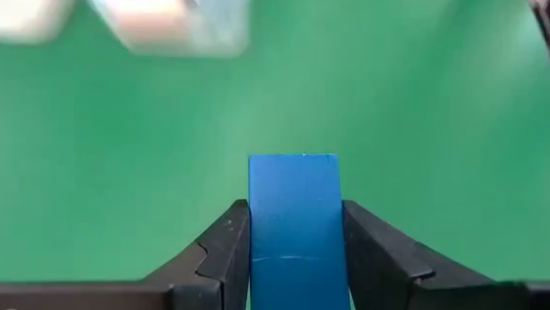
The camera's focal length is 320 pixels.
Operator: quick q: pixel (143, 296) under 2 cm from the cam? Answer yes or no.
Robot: No
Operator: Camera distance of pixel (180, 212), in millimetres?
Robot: 220 mm
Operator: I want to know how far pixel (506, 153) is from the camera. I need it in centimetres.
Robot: 24.9 cm
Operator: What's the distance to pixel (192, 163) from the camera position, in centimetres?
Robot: 23.7 cm
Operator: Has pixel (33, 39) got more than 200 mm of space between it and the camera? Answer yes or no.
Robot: Yes
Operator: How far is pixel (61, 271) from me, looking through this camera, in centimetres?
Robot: 20.0 cm
